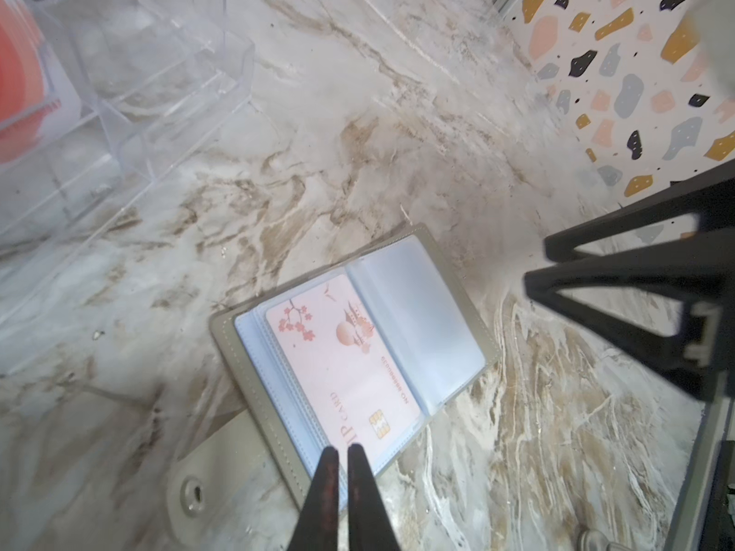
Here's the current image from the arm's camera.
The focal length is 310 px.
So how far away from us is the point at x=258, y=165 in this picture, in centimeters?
19.1
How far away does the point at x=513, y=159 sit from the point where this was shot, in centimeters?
39.7
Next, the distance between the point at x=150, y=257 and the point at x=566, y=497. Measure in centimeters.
29.7
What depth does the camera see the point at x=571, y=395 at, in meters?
0.272
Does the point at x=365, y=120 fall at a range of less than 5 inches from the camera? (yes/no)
no
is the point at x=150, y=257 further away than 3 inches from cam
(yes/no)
yes
